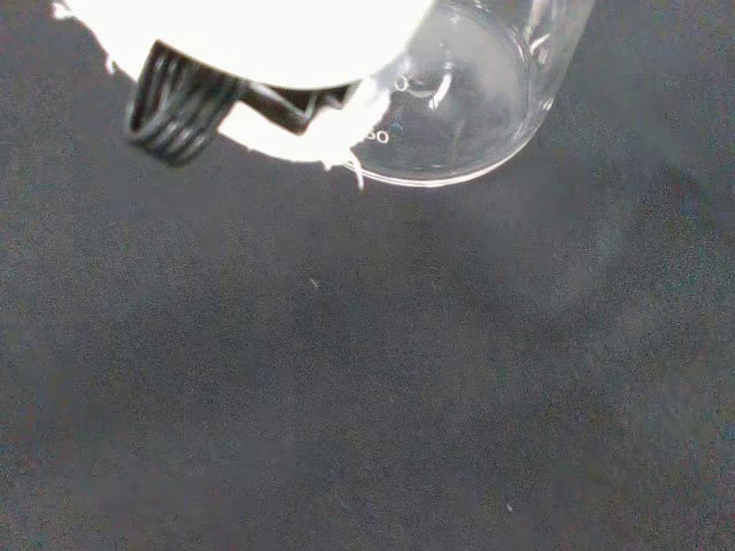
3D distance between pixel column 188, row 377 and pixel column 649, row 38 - 191 mm
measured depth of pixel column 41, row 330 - 183 mm
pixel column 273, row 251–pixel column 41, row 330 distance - 63 mm
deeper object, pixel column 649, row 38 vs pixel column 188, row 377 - pixel column 649, row 38
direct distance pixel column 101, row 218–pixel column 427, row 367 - 100 mm
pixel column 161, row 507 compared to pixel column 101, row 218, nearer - pixel column 161, row 507
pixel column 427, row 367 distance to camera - 184 mm
